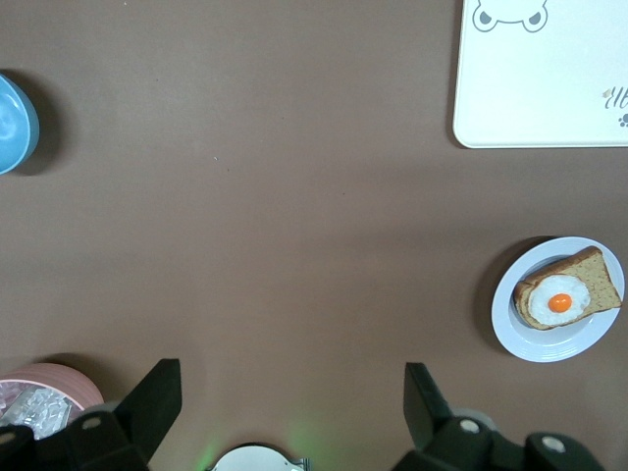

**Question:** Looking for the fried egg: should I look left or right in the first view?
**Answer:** Right.

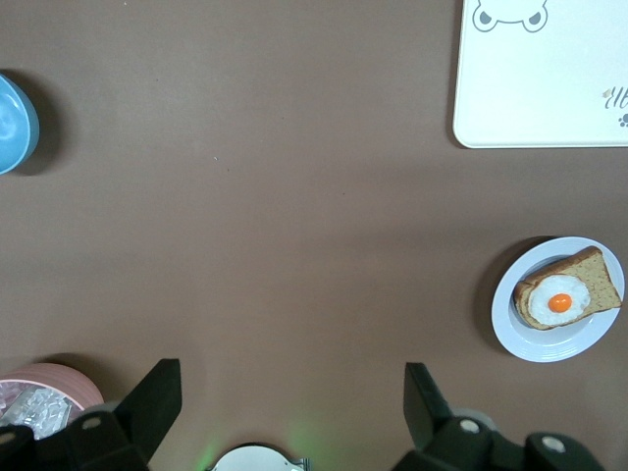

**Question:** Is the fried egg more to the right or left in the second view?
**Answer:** Right.

